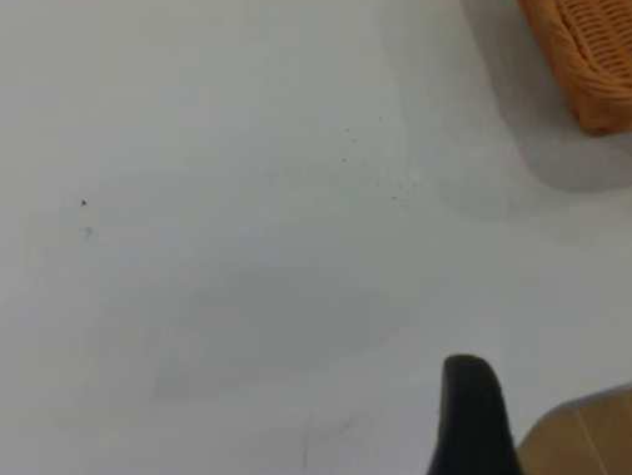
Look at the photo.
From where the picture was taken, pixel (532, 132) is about fifty centimetres away.
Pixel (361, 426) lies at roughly forty-two centimetres from the camera.
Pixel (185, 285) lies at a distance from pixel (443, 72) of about twenty-three centimetres.
